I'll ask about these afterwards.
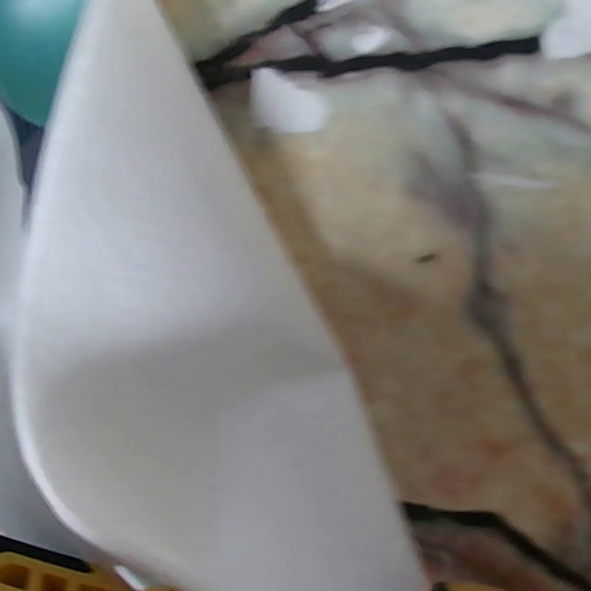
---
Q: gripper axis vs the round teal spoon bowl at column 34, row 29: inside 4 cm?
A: no
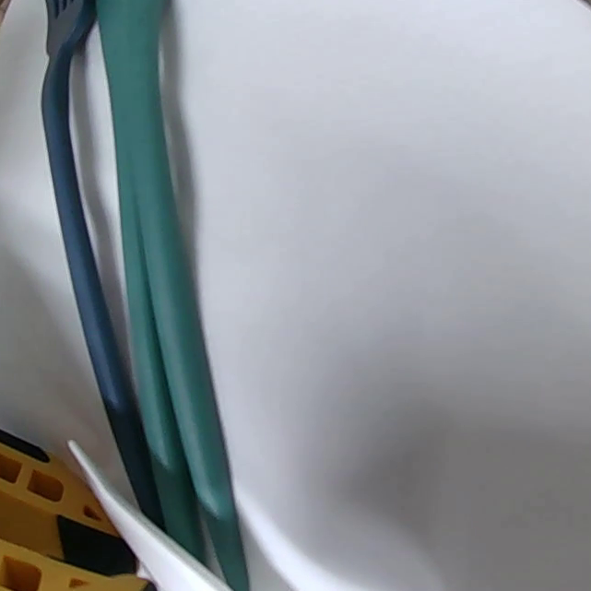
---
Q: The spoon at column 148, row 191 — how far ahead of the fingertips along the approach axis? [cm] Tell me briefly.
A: Around 4.5 cm forward.
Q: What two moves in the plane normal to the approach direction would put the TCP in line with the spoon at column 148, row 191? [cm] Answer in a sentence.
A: Move 3.4 cm left and 4.4 cm up.
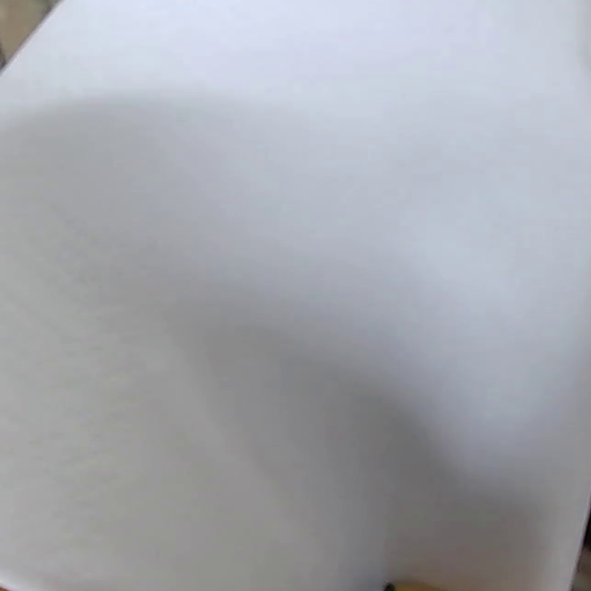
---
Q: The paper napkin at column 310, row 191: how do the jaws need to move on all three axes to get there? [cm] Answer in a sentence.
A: That's 0.4 cm left, 5.9 cm up and 0.7 cm forward.
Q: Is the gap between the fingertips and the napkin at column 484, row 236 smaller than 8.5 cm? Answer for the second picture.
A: yes
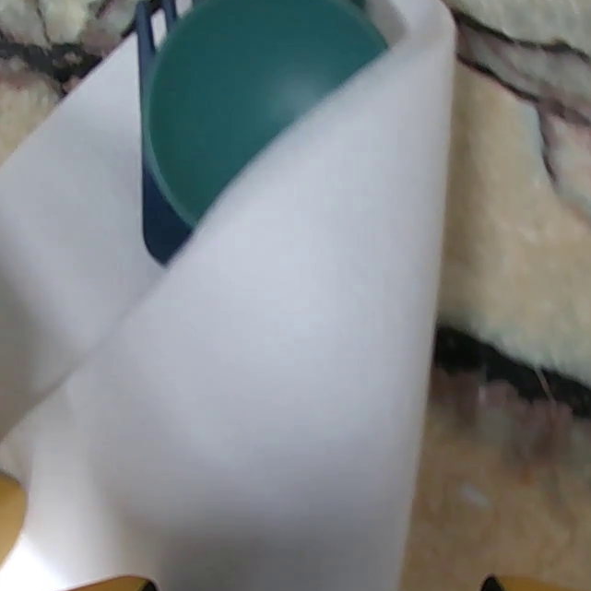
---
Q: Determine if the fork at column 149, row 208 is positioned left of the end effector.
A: yes
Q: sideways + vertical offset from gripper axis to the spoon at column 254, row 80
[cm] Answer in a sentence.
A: It needs 1.4 cm left and 6.5 cm up.
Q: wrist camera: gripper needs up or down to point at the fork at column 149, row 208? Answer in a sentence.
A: Camera frame says up.
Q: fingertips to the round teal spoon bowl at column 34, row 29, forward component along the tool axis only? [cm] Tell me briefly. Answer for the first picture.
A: Approximately 5.3 cm.
